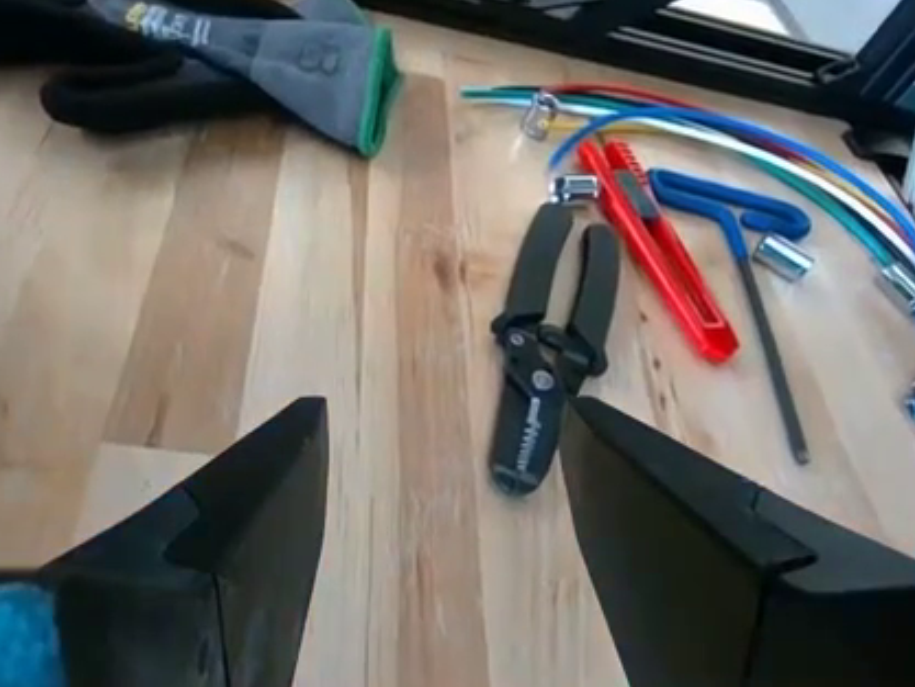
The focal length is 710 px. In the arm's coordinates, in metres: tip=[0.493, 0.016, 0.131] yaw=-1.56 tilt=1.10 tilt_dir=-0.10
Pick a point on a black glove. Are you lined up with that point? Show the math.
Black glove: pixel (159, 40)
Spot straight below the gripper: (330, 678)
Error right in the picture ≈ -0.102 m
Error up in the picture ≈ 0.257 m
Picture right, in the arm's axes = (cos(yaw), sin(yaw)) = (cos(-1.56), sin(-1.56)) = (0.011, -1.000)
Picture up, in the arm's axes = (-sin(yaw), cos(yaw)) = (1.000, 0.011)
Move = error right * picture right + error up * picture up = -0.102 * (0.011, -1.000) + 0.257 * (1.000, 0.011) = (0.256, 0.105) m
Target = tip + move = (0.493, 0.016) + (0.256, 0.105) = (0.749, 0.121) m
Distance to move = sqrt(0.256^2 + 0.105^2) = 0.277 m
Lined up (within 0.02 m)? 0.277 >= 0.02, so no
